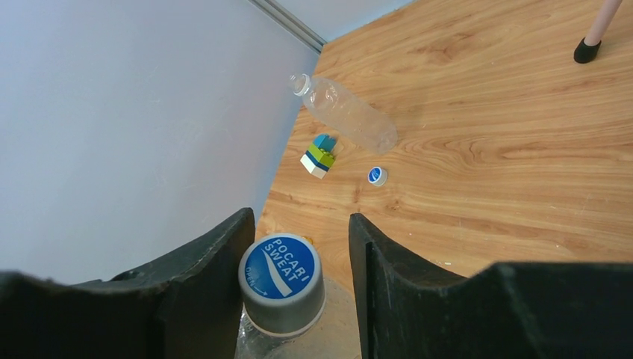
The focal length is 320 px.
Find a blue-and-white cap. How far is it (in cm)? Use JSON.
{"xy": [280, 274], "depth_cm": 10.7}
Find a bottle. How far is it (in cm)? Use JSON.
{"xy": [333, 104], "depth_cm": 45.5}
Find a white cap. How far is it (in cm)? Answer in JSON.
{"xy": [376, 177], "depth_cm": 52.6}
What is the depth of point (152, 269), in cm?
7.8
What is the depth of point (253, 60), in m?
0.825
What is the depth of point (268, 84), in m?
0.850
